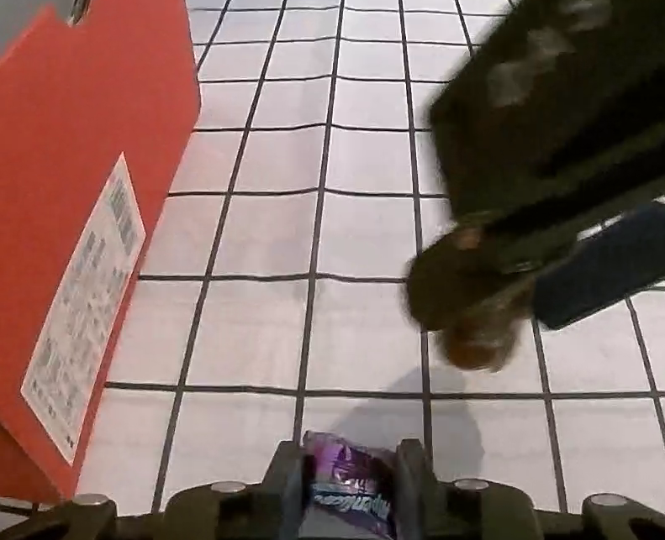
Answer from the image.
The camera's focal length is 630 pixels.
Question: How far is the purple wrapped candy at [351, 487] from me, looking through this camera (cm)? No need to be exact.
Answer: 13 cm

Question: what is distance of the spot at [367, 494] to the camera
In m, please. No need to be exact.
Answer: 0.13 m

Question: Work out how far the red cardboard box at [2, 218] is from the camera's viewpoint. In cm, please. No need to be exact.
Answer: 13 cm

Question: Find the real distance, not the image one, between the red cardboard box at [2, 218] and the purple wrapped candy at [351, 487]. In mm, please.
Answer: 99 mm

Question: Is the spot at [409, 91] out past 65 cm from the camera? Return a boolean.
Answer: false

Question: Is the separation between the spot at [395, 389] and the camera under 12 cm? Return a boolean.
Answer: false

